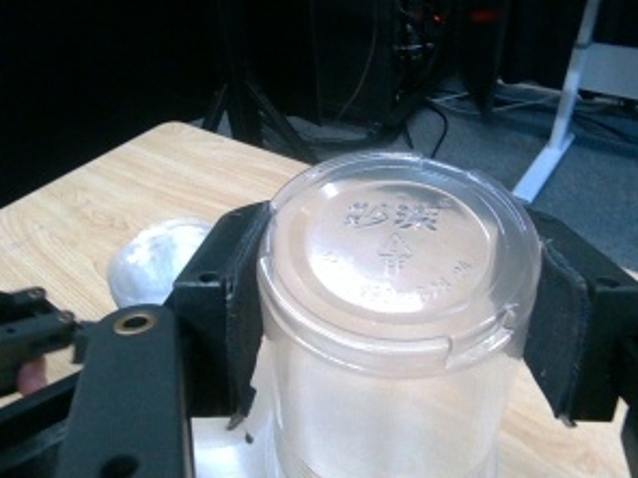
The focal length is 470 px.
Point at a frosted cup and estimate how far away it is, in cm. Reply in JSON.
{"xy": [399, 255], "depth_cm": 8.3}
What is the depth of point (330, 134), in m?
1.819
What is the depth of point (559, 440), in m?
0.298
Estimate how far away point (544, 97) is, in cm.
198.7
